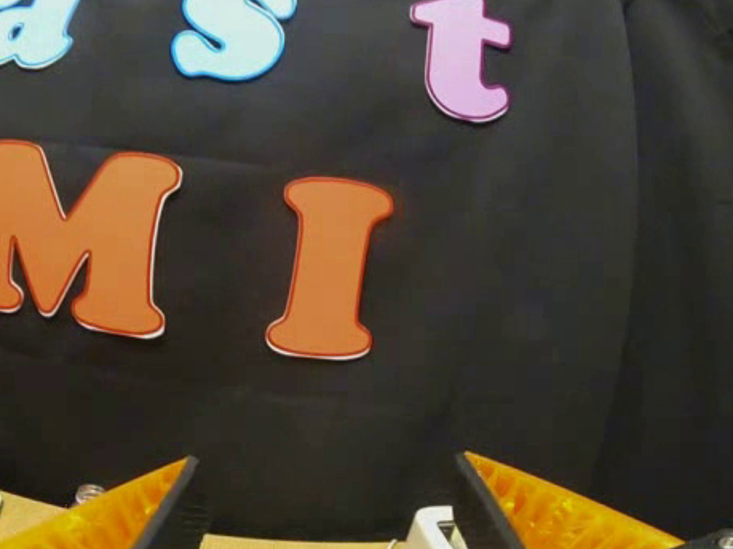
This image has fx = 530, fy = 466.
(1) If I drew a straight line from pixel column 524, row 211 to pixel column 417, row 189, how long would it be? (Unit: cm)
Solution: Looks like 19.2 cm.
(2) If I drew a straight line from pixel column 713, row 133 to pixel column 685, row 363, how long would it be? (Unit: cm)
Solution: Looks like 47.6 cm.
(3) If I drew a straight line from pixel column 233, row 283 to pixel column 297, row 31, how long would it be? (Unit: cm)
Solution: Looks like 46.6 cm.
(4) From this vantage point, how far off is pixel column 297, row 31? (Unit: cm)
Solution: 73.7 cm from the camera.
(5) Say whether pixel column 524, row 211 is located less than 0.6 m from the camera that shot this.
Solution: Nope.
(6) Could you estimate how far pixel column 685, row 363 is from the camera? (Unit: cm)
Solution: Maybe 74.9 cm.
